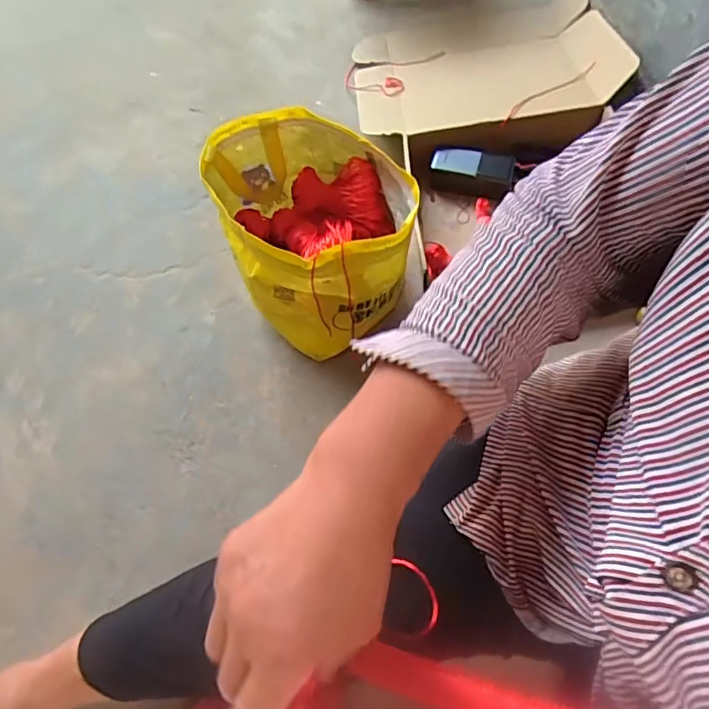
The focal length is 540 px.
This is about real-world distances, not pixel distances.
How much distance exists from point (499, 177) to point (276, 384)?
0.463 metres

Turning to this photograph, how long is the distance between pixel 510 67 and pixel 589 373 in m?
0.732

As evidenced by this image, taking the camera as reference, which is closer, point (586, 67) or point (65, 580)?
point (65, 580)

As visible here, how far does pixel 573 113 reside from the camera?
2.671 ft

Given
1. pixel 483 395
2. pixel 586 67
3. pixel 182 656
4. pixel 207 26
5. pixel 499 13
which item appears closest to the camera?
pixel 483 395

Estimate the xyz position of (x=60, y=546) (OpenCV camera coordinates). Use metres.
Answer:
(-0.404, 0.263, 0.742)

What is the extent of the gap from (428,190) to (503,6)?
38.9 centimetres

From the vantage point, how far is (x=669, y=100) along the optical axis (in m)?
0.253

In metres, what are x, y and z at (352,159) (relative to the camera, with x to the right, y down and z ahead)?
(-0.002, -0.255, 0.705)

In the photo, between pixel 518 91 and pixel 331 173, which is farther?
pixel 518 91

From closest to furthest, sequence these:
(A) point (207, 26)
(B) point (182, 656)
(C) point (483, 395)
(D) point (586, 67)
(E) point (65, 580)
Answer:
(C) point (483, 395) < (B) point (182, 656) < (E) point (65, 580) < (D) point (586, 67) < (A) point (207, 26)

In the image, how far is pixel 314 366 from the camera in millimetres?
795

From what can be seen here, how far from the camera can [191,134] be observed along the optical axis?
997 millimetres

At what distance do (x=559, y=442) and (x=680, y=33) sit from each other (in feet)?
2.205

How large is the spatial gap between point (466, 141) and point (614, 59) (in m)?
0.252

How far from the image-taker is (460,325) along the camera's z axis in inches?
11.84

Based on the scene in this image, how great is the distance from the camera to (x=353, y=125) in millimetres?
1000

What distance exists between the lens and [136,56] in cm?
110.0

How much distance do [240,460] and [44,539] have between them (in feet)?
0.941

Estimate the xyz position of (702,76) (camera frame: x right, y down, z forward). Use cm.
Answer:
(15.5, -12.4, 24.1)

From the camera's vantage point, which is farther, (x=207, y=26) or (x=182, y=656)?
(x=207, y=26)

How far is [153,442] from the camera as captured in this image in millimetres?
799

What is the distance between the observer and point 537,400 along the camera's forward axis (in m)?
0.407
